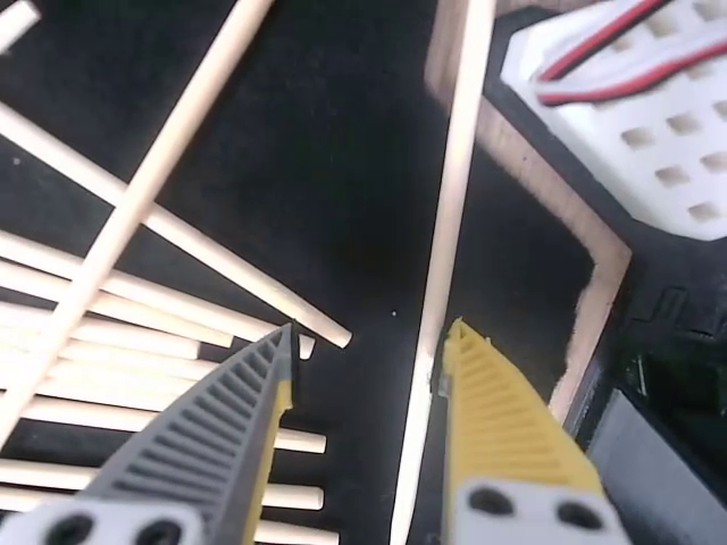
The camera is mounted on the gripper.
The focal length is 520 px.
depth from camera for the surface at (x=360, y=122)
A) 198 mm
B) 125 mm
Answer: B)
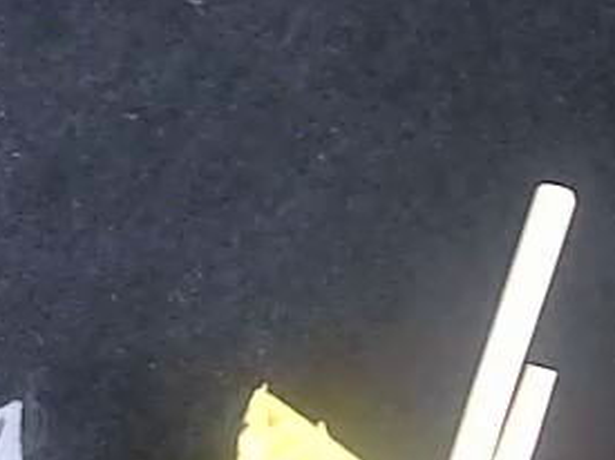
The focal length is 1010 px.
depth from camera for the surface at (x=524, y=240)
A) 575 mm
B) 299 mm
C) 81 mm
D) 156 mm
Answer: D)
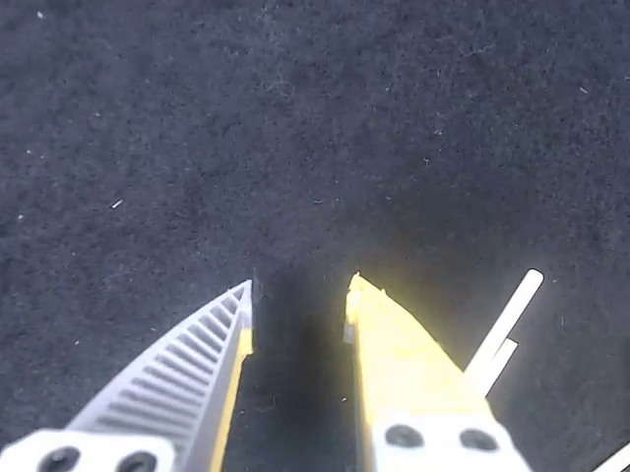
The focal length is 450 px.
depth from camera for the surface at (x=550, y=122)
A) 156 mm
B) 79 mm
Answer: A)
